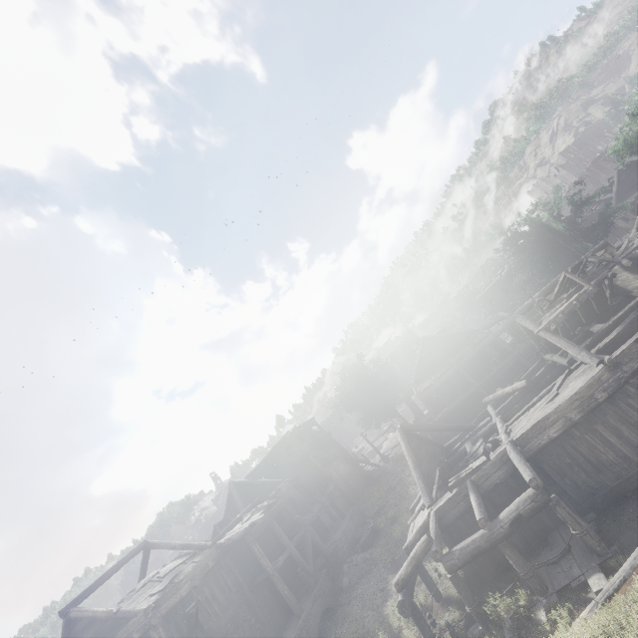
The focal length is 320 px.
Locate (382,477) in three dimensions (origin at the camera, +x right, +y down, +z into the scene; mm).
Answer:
(6858, 17119, 34562)

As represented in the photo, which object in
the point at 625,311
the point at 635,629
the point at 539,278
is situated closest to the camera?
the point at 635,629

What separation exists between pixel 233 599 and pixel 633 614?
19619mm

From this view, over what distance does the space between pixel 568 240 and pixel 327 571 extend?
109ft

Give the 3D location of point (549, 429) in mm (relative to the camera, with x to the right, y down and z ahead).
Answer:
(8890, 4244, 12289)

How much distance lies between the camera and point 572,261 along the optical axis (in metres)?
30.7

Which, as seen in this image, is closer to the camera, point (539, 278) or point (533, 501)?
point (533, 501)

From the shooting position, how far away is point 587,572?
9672 millimetres

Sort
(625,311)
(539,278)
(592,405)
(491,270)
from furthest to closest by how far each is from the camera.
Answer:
1. (491,270)
2. (539,278)
3. (625,311)
4. (592,405)

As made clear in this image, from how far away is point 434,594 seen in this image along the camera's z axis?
544 inches

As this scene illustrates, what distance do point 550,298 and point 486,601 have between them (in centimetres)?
1389

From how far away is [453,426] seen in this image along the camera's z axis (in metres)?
19.3

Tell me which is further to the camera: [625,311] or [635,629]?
[625,311]

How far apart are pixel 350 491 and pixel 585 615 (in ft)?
95.2

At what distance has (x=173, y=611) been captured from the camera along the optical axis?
1552cm

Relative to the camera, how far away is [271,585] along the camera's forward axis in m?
19.8

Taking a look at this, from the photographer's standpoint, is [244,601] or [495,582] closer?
[495,582]

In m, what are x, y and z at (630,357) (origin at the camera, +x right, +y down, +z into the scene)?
(11.18, 1.38, 11.45)

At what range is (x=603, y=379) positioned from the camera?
38.5 feet

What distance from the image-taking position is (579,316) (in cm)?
1866

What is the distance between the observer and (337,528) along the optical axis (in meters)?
25.5

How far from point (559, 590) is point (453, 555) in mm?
3093

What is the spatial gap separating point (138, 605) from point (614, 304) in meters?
28.5
